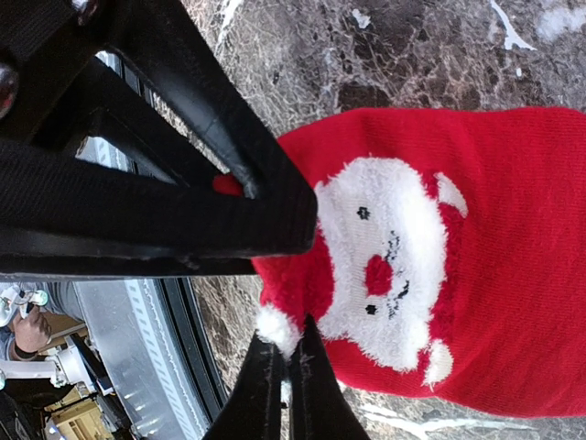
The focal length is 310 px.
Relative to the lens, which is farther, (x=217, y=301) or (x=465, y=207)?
(x=217, y=301)

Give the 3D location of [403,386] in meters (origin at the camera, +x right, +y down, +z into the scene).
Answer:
(0.036, 0.050, 0.082)

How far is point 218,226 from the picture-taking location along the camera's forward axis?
5.3 centimetres

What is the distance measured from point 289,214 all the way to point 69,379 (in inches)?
39.78

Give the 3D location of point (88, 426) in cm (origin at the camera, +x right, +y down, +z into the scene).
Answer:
(-182.5, 192.0, 210.2)

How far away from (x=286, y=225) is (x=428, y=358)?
0.190 ft

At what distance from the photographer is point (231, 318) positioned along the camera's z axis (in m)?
0.17

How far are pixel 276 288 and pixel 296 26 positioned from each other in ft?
0.30

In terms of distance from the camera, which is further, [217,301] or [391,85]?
[217,301]

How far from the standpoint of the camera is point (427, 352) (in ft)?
0.26

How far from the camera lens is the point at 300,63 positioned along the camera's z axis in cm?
10.2

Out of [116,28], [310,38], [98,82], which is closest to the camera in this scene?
[116,28]

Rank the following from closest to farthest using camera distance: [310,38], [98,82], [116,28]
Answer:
1. [116,28]
2. [98,82]
3. [310,38]

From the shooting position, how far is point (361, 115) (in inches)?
3.01

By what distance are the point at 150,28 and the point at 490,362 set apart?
11.0 cm

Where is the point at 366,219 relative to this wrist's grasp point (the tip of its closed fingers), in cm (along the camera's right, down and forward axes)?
(2.1, -3.0, 0.2)

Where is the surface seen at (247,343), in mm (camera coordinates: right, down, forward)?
(-19, 66, 160)

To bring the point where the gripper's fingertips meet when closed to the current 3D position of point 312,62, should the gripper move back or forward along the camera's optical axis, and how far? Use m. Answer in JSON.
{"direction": "forward", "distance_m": 0.018}

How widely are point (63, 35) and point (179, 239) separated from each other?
4.1 cm

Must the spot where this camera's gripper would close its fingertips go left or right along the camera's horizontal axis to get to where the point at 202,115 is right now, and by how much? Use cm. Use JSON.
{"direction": "left", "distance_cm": 1.6}

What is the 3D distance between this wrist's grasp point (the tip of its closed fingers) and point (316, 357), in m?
0.02

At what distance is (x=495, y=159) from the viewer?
0.06 m

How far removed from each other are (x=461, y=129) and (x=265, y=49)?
0.08 m

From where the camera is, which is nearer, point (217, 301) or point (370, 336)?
point (370, 336)

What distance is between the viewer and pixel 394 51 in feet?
0.26

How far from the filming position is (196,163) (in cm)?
7.9

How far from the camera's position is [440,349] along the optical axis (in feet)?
0.25
